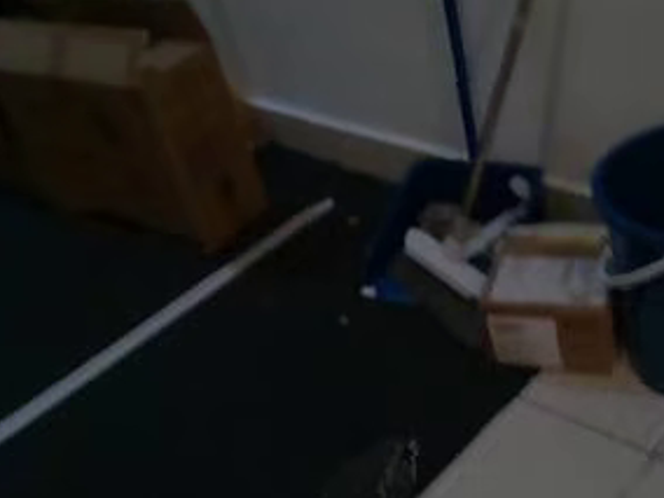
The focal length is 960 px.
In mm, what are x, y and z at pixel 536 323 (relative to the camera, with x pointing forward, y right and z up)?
(1110, 241, -88)

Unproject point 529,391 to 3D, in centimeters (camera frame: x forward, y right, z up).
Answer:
(111.9, 23.6, -17.1)

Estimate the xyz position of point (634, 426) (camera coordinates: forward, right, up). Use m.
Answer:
(1.028, 0.338, -0.199)

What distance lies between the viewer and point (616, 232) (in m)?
0.998

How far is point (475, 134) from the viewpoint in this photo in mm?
1398

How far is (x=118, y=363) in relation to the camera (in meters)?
1.358

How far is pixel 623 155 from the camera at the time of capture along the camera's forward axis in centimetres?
107.0

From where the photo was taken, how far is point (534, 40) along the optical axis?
1242 millimetres

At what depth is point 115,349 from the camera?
4.544 feet

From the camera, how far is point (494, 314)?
1127 mm

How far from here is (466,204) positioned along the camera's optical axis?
1.323 metres

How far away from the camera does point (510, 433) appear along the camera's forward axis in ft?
3.503
